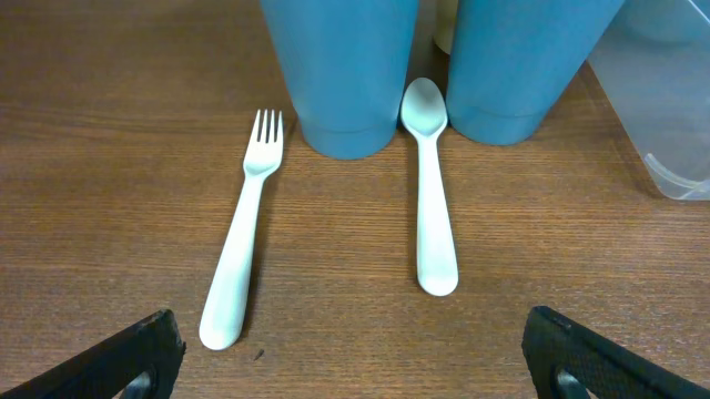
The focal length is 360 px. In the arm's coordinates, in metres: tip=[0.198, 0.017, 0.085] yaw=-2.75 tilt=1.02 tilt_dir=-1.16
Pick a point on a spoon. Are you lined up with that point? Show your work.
Spoon: at (425, 120)
Spot straight below the gripper: (361, 374)
Gap right in the picture ≈ 0.045 m
Gap up in the picture ≈ 0.162 m
Picture right, in the arm's axes = (cos(yaw), sin(yaw)) = (cos(-2.75), sin(-2.75)) = (-0.924, -0.382)
Picture up, in the arm's axes = (-sin(yaw), cos(yaw)) = (0.382, -0.924)
Move = gap right × picture right + gap up × picture up = 0.045 × (-0.924, -0.382) + 0.162 × (0.382, -0.924) = (0.020, -0.167) m
Target = tip + move = (0.198, 0.017) + (0.020, -0.167) = (0.218, -0.150) m
Distance to move = √(0.020² + (-0.167)²) = 0.168 m
Lined up (within 0.02 m)? 0.168 ≥ 0.02, so no
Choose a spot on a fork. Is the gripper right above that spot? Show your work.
Fork: at (223, 314)
Spot straight below the gripper: (361, 374)
Gap right in the picture ≈ -0.072 m
Gap up in the picture ≈ 0.028 m
Picture right, in the arm's axes = (cos(yaw), sin(yaw)) = (cos(-2.75), sin(-2.75)) = (-0.924, -0.382)
Picture up, in the arm's axes = (-sin(yaw), cos(yaw)) = (0.382, -0.924)
Move = gap right × picture right + gap up × picture up = -0.072 × (-0.924, -0.382) + 0.028 × (0.382, -0.924) = (0.077, 0.002) m
Target = tip + move = (0.198, 0.017) + (0.077, 0.002) = (0.275, 0.019) m
Distance to move = √(0.077² + 0.002²) = 0.077 m
Lined up (within 0.02 m)? 0.077 ≥ 0.02, so no
